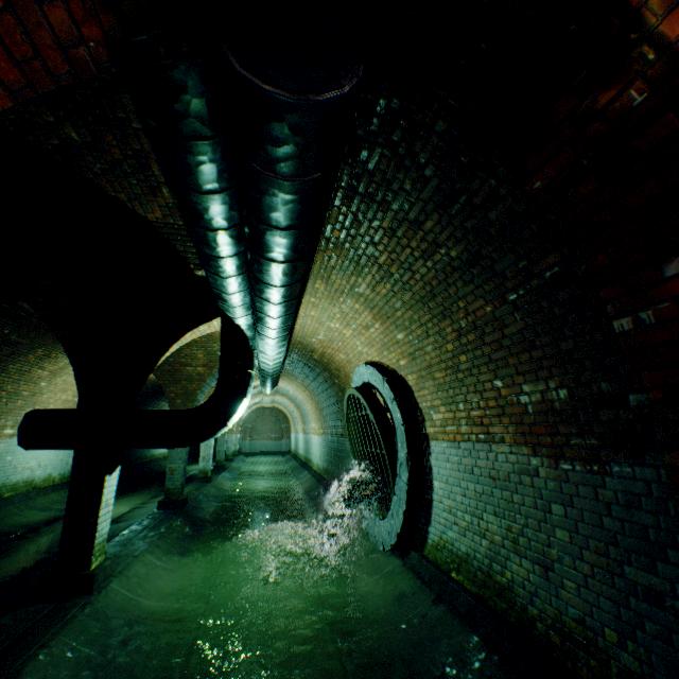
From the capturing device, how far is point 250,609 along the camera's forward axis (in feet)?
16.2

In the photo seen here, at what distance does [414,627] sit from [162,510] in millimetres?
7510

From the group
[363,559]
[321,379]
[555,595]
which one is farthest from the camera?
[321,379]

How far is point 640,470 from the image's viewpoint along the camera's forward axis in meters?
2.20

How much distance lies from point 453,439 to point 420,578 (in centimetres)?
215

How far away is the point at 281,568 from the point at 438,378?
15.9ft

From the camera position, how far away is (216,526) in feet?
28.4

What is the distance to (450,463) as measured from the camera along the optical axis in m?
4.46

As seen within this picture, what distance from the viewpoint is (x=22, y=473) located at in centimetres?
1036

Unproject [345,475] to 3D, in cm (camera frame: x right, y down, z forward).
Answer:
(17, 409, 1018)

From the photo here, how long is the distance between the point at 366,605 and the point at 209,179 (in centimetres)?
547

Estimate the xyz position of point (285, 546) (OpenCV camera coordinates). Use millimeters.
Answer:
(-1198, 4639, 7594)

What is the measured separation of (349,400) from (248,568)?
12.1 ft

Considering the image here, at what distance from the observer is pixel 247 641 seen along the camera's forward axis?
418 centimetres

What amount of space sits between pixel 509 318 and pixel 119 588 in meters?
6.07

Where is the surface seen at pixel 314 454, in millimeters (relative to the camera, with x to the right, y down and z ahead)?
(-1221, 5637, 16625)

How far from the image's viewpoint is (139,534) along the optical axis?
6914 millimetres

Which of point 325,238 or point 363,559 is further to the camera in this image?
point 363,559

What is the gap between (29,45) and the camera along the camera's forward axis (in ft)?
4.00

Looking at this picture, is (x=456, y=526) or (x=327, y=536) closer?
(x=456, y=526)

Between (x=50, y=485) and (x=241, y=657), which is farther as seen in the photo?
(x=50, y=485)

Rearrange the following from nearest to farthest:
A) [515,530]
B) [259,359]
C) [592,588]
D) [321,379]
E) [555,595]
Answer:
[592,588] < [555,595] < [515,530] < [259,359] < [321,379]

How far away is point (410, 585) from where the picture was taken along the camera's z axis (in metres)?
4.76
